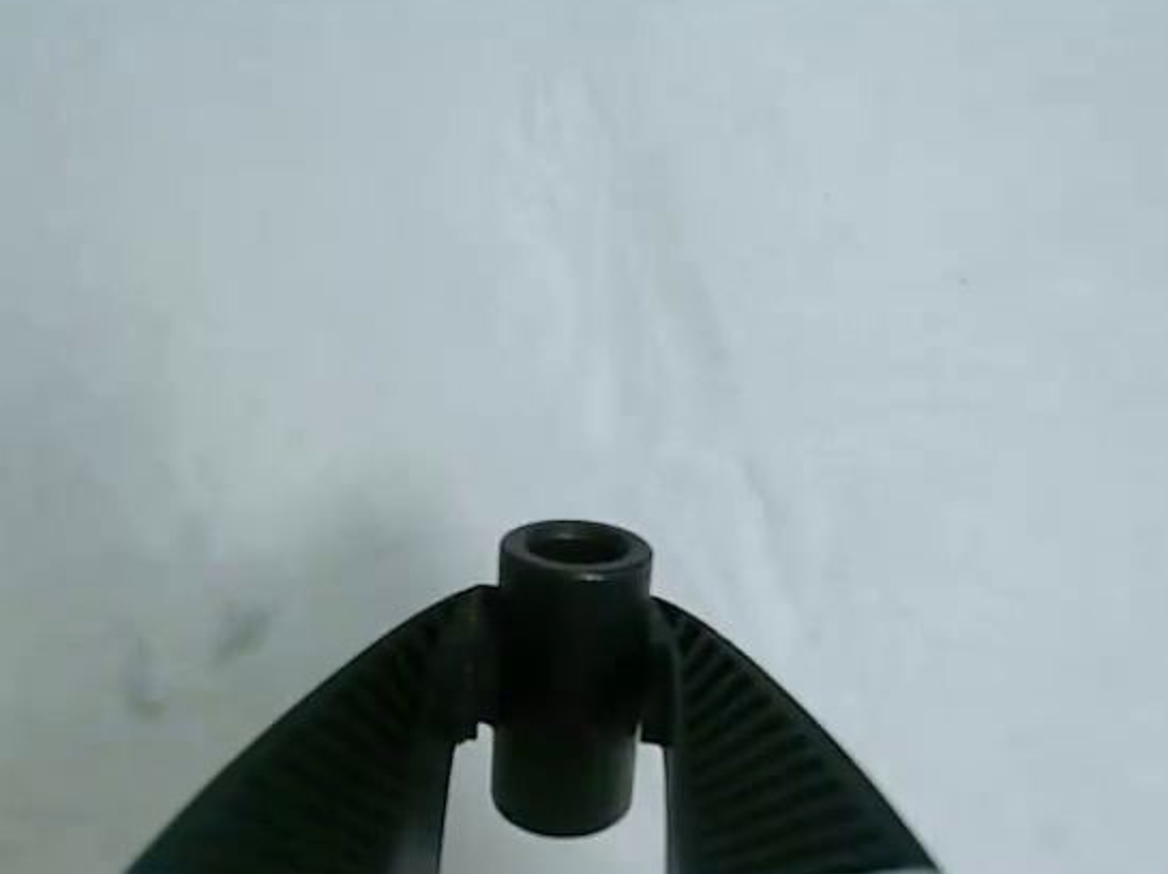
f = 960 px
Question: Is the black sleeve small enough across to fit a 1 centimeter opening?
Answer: No.

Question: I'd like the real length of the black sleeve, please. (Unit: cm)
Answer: Approx. 4.3 centimeters.

